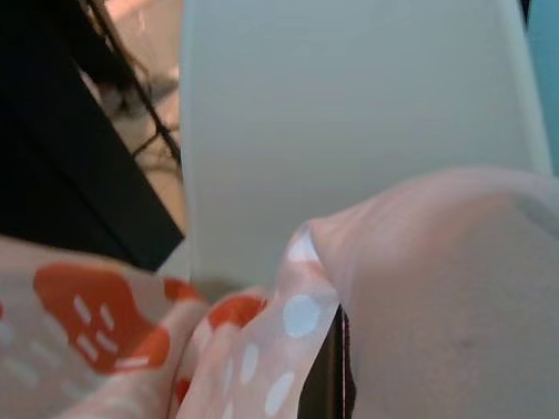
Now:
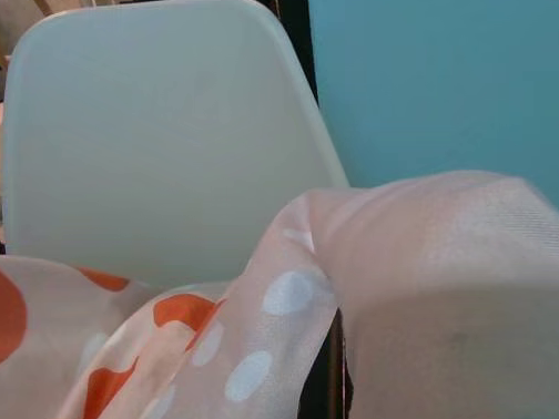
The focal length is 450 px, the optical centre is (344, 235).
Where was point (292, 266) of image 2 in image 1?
moved
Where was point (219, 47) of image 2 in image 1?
[436, 16]
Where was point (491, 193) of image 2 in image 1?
moved
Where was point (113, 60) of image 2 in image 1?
[317, 30]
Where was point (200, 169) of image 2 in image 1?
[402, 149]
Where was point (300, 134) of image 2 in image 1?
[522, 120]
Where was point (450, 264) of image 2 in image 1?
moved
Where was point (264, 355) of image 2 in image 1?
moved
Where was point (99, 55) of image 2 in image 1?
[302, 26]
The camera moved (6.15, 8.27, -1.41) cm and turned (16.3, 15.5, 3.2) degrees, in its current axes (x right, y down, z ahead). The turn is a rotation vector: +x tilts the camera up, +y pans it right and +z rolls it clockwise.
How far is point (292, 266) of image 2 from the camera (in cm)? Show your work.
Same point in image 1: it moved, so can't triangulate
Depth by eye ≈ 11.0 cm
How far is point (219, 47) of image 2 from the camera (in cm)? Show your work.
Same point in image 1: (436, 16)
Lens distortion: small
With the camera's turn undone = (436, 16) rotated by (-16.3, -15.5, -3.2) degrees = (302, 160)
Shift in y = 160 − 47 = 113 px
Pixels from centre = 160 − 235 = -75 px
Depth = (focal length × move down − pixels from centre × move ahead) / shift = (450 × 8.27 − (-75) × (-1.41)) / 113 = (3721.5 − 105.75) / 113 = 3615.75 / 113 = 32.0 cm
